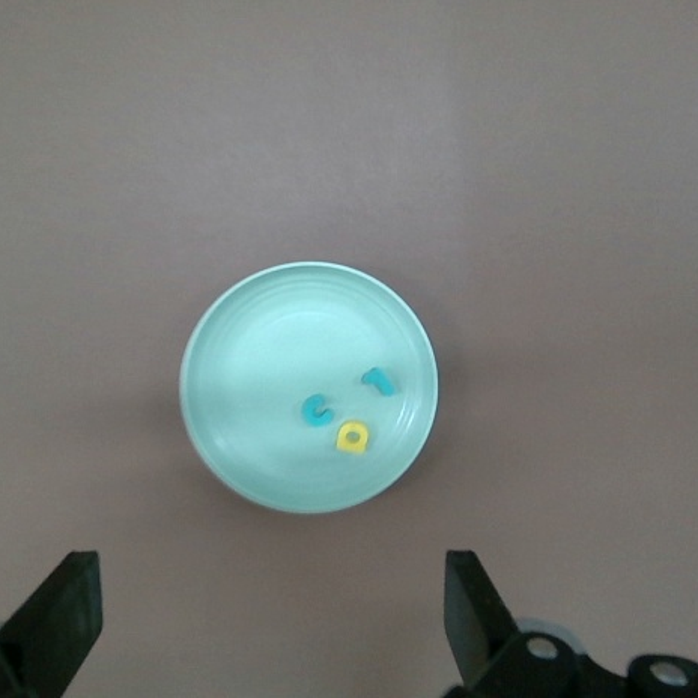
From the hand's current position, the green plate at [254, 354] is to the left.
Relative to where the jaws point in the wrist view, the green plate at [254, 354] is 0.03 meters up.
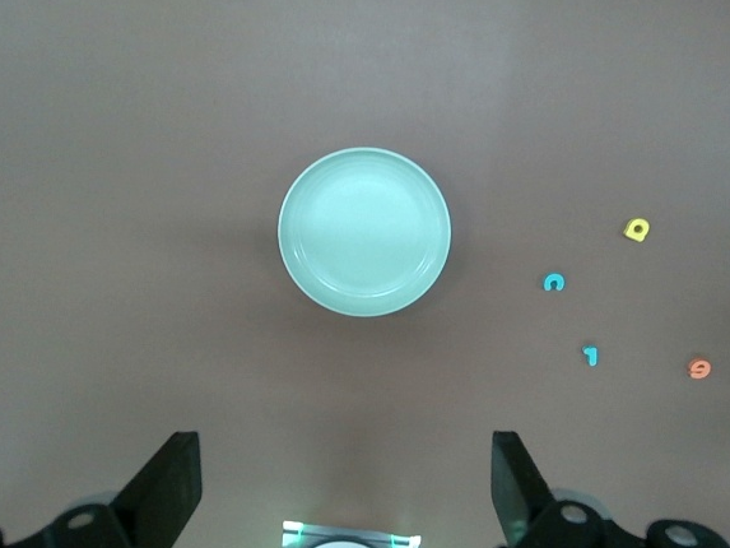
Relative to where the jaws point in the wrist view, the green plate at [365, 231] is 0.05 meters up.
